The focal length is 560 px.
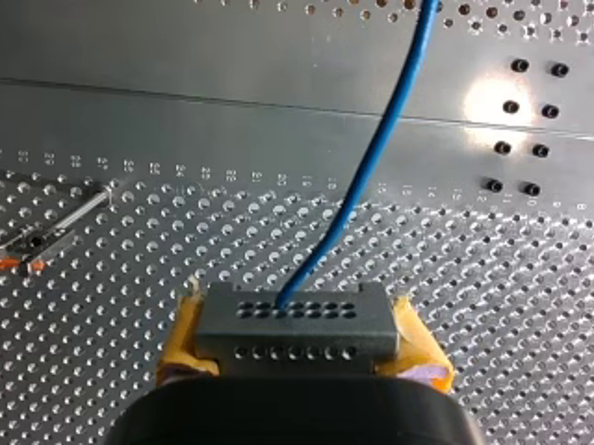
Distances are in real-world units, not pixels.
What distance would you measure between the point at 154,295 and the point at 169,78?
0.176m

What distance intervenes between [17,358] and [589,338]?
493 mm

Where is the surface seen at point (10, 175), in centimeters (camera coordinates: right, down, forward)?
(-22.2, -3.7, 43.3)

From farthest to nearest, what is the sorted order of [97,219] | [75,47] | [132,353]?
[132,353] → [97,219] → [75,47]

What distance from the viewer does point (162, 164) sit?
43.4cm

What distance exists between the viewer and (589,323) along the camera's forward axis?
48.1 cm

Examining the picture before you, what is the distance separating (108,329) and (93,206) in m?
0.120

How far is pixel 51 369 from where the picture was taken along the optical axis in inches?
19.02

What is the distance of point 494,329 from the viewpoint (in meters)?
0.481

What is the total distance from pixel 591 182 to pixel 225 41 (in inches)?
11.91

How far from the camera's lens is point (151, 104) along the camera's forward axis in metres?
0.422

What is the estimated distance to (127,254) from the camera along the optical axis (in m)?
0.453

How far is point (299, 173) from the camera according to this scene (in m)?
0.438

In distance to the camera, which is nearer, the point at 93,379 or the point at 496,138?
the point at 496,138

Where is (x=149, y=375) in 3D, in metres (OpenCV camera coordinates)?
(-0.130, 0.135, 0.488)

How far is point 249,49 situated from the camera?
0.412 m

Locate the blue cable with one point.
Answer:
(375, 156)

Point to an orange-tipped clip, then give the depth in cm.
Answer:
(23,253), 31.3 cm

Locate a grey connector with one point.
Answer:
(297, 325)

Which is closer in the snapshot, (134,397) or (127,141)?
(127,141)
